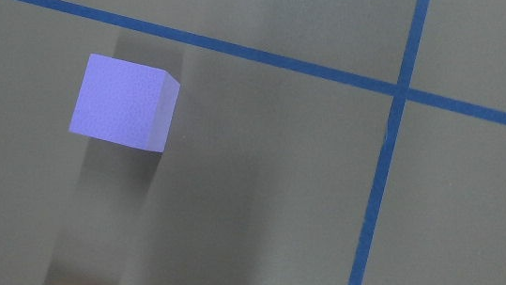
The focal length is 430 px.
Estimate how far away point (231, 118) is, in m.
0.374
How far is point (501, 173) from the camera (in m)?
0.348
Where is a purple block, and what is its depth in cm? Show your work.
Location: (126, 101)
Opposite edges: (115, 142), (135, 63)
Size in pixels = √((135 − 115)² + (142 − 63)²) = 81 px
True size ≈ 6.1 cm
Depth = focal length × true size ÷ size in pixels = 430 × 6.1 ÷ 81 = 32.4 cm
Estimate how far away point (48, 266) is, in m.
0.371
